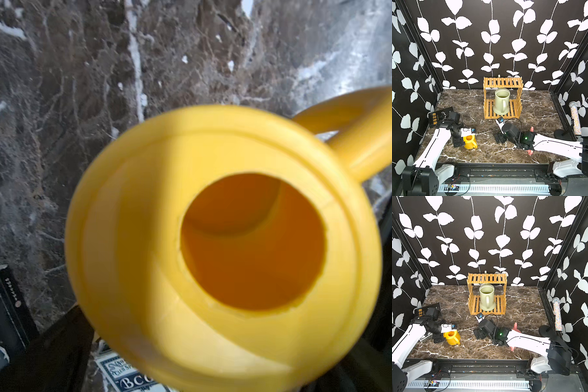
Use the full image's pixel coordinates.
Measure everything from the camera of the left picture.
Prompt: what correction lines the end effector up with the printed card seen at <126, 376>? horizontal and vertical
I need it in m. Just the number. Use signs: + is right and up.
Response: (-0.074, -0.180)

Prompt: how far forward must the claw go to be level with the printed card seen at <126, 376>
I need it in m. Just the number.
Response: 0.060

